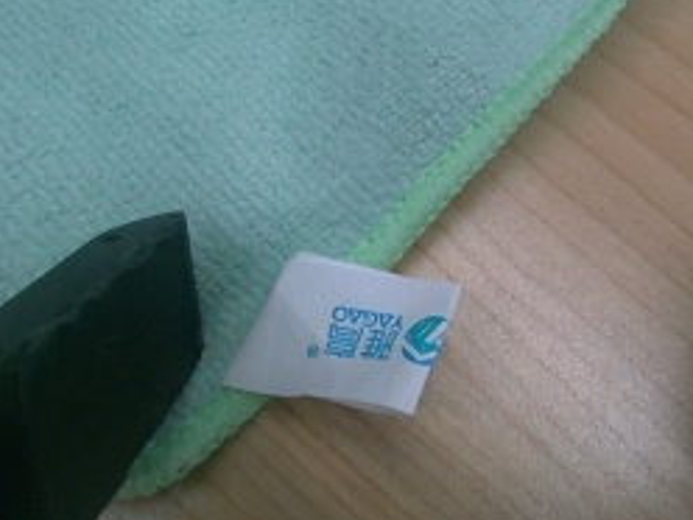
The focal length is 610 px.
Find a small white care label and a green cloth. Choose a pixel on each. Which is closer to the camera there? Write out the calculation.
Small white care label: pixel (342, 342), depth ≈ 8.8 cm
Green cloth: pixel (250, 46), depth ≈ 11.4 cm
Depths: 8.8 < 11.4
Closer to the camera: small white care label
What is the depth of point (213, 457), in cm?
9.1
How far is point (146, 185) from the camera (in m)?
0.093
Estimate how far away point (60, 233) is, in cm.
8.9
